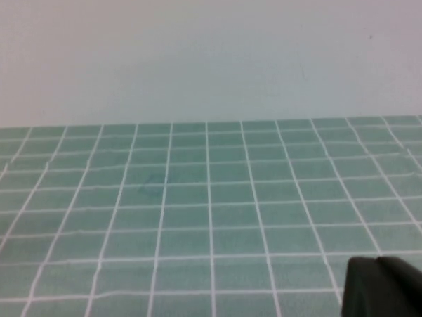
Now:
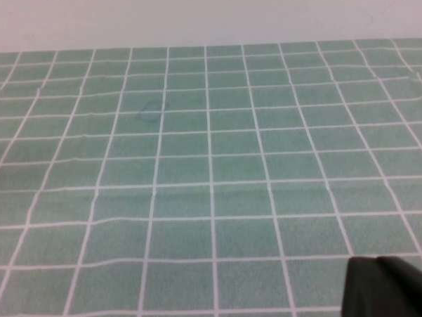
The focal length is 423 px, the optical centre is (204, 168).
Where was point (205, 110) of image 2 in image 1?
[206, 184]
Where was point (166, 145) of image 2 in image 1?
[168, 217]
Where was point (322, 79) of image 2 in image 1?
[317, 155]
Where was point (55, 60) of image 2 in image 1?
[65, 134]
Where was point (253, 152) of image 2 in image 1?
[253, 225]
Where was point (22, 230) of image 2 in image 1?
[25, 303]
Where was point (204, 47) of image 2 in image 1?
[205, 123]
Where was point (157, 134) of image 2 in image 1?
[160, 207]
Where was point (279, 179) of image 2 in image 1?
[278, 253]
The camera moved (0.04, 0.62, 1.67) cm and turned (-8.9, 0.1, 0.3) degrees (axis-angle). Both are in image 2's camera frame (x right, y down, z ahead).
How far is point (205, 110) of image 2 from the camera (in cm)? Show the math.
Same point in image 1: (206, 184)
Lens distortion: small
Corrected for the turn = (206, 184) rotated by (8.9, -0.1, -0.3) degrees = (205, 118)
Disparity in y = 118 - 110 = 8 px, too small to triangulate
Estimated depth: about 45.7 cm
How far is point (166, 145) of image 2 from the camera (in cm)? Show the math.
Same point in image 1: (168, 217)
Lens distortion: small
Corrected for the turn = (168, 217) rotated by (8.9, -0.1, -0.3) degrees = (168, 151)
Disparity in y = 151 - 145 = 6 px, too small to triangulate
Estimated depth: about 41.0 cm
